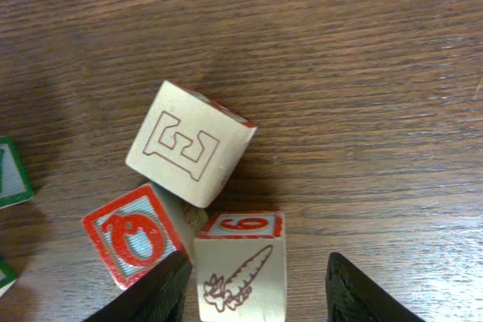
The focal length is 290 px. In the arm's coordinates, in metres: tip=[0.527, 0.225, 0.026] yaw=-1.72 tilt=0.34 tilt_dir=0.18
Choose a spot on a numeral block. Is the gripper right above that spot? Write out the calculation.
Numeral block: pixel (139, 229)
Going straight down, the gripper lands at: (254, 266)
Gap right in the picture ≈ -0.039 m
Gap up in the picture ≈ 0.011 m
Picture right, in the arm's axes = (cos(yaw), sin(yaw)) = (cos(-1.72), sin(-1.72)) = (-0.149, -0.989)
Picture up, in the arm's axes = (-sin(yaw), cos(yaw)) = (0.989, -0.149)
Move = gap right · picture right + gap up · picture up = -0.039 · (-0.149, -0.989) + 0.011 · (0.989, -0.149) = (0.017, 0.037) m
Goal = tip + move = (0.527, 0.225) + (0.017, 0.037) = (0.544, 0.262) m
Length of the move = √(0.017² + 0.037²) = 0.041 m
Lined up (within 0.02 m)? 0.041 ≥ 0.02, so no
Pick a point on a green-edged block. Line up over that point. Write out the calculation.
Green-edged block: pixel (0, 182)
Going straight down, the gripper lands at: (254, 266)
Gap right in the picture ≈ -0.110 m
Gap up in the picture ≈ 0.022 m
Picture right, in the arm's axes = (cos(yaw), sin(yaw)) = (cos(-1.72), sin(-1.72)) = (-0.149, -0.989)
Picture up, in the arm's axes = (-sin(yaw), cos(yaw)) = (0.989, -0.149)
Move = gap right · picture right + gap up · picture up = -0.110 · (-0.149, -0.989) + 0.022 · (0.989, -0.149) = (0.038, 0.106) m
Goal = tip + move = (0.527, 0.225) + (0.038, 0.106) = (0.565, 0.331) m
Length of the move = √(0.038² + 0.106²) = 0.113 m
Lined up before the move (within 0.02 m)? 0.113 ≥ 0.02, so no
